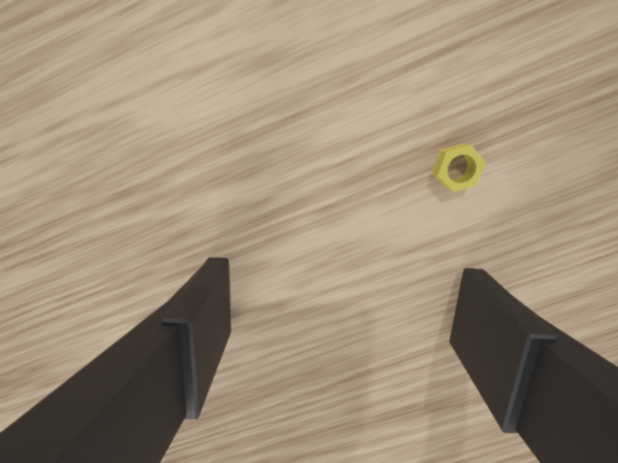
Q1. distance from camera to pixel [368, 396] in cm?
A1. Depth: 10.8 cm.

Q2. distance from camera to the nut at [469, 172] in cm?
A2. Depth: 8.4 cm.

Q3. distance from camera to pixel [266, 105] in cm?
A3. Depth: 8.2 cm.

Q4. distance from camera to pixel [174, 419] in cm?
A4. Depth: 6.5 cm.

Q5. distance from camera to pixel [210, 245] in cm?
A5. Depth: 9.3 cm.

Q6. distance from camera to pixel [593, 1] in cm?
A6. Depth: 7.5 cm.

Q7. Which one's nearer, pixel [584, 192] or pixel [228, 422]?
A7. Pixel [584, 192] is nearer.

